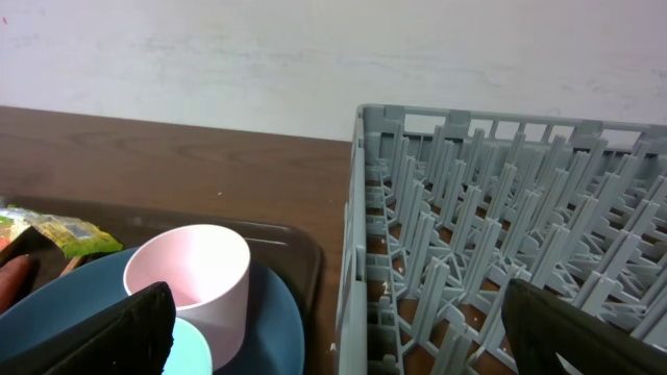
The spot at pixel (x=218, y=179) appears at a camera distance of forty-eight centimetres.
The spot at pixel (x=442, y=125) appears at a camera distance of fifty centimetres.
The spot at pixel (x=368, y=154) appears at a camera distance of fifty centimetres.
